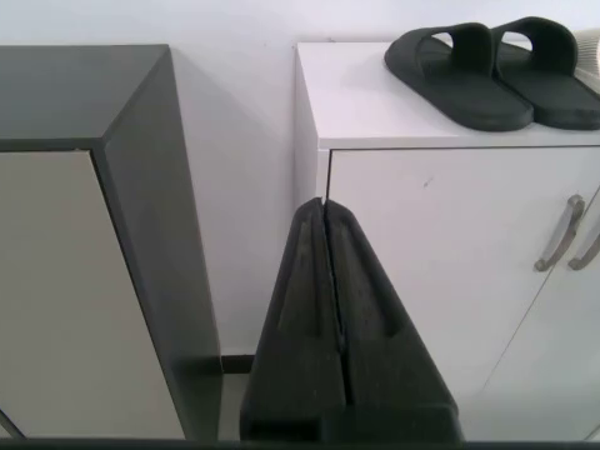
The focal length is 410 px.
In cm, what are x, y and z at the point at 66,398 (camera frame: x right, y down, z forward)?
(-33.6, 25.0, 57.5)

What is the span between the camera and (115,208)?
372 millimetres

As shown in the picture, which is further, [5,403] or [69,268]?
[5,403]

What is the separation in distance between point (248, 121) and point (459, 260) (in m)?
0.362

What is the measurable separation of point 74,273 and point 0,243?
70mm

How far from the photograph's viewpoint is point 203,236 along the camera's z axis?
2.478 ft

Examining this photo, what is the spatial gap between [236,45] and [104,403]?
54.7 cm

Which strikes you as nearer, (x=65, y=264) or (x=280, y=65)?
(x=65, y=264)

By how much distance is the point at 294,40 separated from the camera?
0.554 meters

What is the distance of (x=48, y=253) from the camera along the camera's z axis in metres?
0.392

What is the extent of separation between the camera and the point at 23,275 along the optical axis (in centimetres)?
41.0

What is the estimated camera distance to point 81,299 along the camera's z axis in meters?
0.439

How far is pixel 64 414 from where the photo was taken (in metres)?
0.608

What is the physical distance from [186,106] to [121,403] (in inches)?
17.68

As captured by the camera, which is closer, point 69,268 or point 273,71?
point 69,268

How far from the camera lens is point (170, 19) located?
53.2 centimetres

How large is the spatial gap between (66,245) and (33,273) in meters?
0.059

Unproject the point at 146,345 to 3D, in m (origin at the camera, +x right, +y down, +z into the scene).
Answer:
(-0.191, 0.151, 0.504)

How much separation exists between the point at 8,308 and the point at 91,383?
0.173 metres

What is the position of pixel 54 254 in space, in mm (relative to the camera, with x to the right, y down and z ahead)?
(-241, 29, 394)

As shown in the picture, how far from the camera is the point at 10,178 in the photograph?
0.337 m
